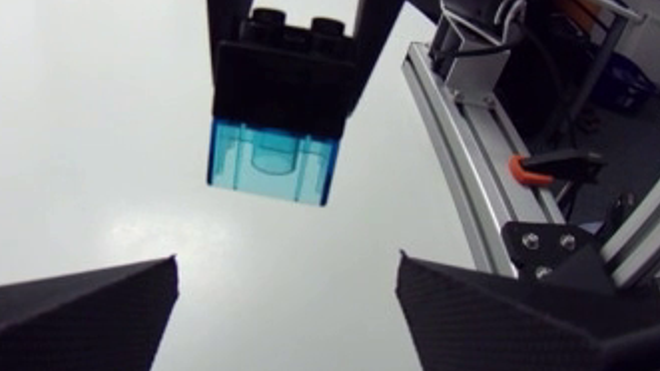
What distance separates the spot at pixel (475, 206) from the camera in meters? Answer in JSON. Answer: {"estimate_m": 0.348}
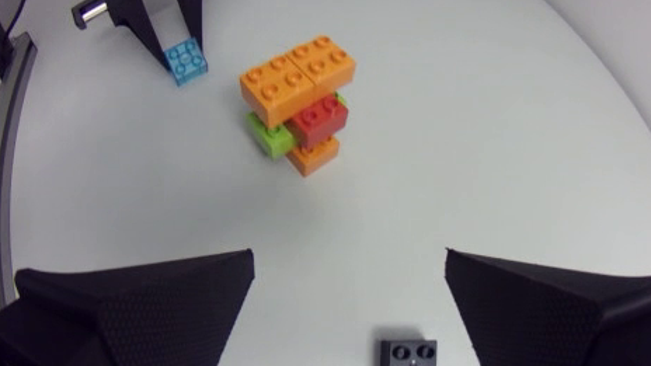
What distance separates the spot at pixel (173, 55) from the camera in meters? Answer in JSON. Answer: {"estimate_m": 0.248}
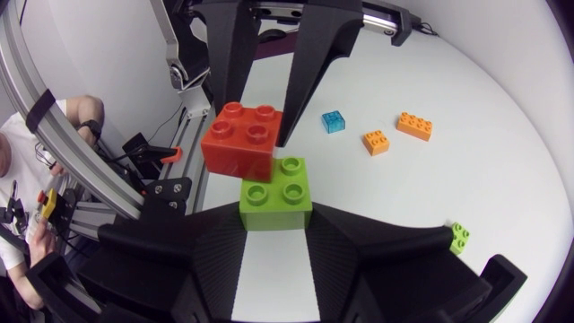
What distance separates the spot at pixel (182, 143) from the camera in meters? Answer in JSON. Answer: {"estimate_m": 0.346}
